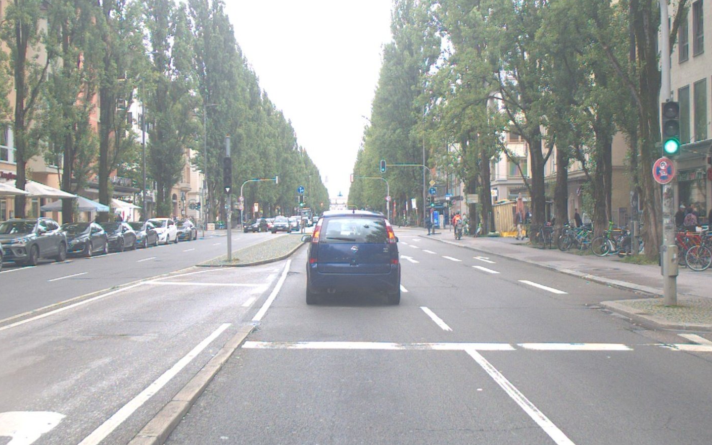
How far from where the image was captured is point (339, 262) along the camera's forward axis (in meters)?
13.6

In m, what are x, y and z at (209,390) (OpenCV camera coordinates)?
(-1.27, 1.39, 7.13)

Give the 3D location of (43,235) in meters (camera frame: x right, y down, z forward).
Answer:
(-11.30, 0.43, 29.51)

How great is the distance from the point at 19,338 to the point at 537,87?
31810 millimetres

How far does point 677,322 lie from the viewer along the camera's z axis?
11438mm

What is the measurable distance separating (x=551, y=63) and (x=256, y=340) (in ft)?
88.1

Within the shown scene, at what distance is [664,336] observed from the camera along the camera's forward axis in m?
10.5

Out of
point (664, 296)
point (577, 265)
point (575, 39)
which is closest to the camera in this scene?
point (664, 296)

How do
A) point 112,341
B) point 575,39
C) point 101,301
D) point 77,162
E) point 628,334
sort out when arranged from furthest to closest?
point 77,162 > point 575,39 > point 101,301 > point 628,334 > point 112,341

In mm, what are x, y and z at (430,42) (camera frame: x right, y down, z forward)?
(5930, -13688, 64689)

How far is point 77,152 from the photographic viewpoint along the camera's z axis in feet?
161

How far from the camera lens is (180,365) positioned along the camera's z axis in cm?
811

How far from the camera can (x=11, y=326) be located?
36.1 feet

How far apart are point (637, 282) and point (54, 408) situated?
604 inches

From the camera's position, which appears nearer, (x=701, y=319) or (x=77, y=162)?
(x=701, y=319)

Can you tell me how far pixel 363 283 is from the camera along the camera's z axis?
1364 centimetres

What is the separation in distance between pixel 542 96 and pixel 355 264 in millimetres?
23119

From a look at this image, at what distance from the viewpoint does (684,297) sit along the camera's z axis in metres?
14.8

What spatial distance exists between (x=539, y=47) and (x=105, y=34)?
27.5 meters

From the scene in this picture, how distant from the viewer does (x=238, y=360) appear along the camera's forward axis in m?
8.69

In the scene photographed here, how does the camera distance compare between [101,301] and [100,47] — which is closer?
[101,301]

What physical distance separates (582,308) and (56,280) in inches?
554

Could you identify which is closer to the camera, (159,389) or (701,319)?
(159,389)
